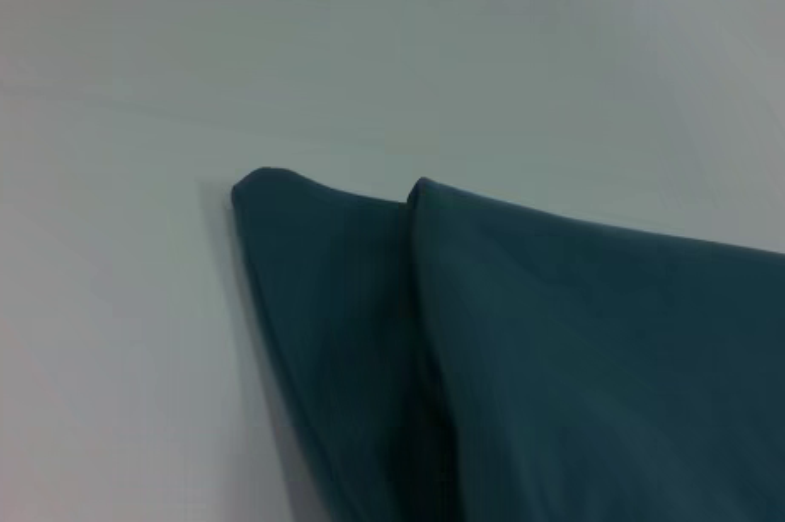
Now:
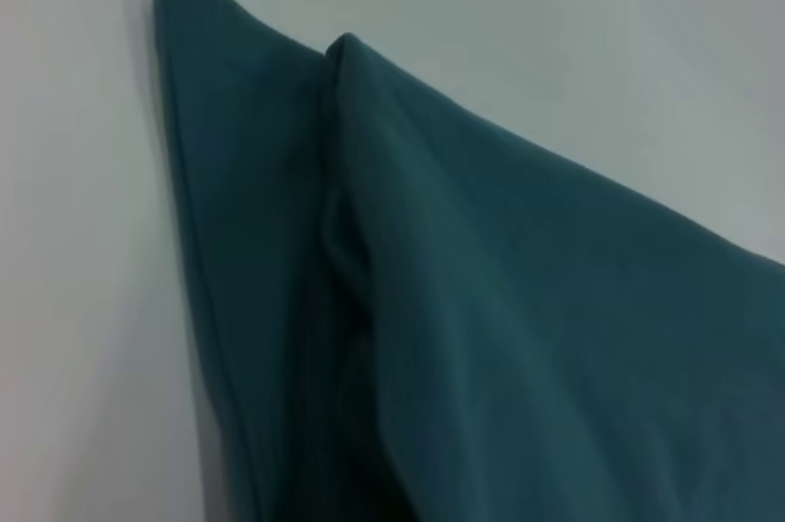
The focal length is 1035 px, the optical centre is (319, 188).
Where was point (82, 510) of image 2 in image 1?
out of view
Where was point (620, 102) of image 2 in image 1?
[781, 177]
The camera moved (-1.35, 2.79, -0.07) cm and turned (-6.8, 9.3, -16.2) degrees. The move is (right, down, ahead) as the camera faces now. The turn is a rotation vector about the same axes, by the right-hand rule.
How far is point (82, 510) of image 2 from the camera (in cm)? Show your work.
Same point in image 1: out of view, so can't triangulate
Depth by eye ≈ 19.4 cm
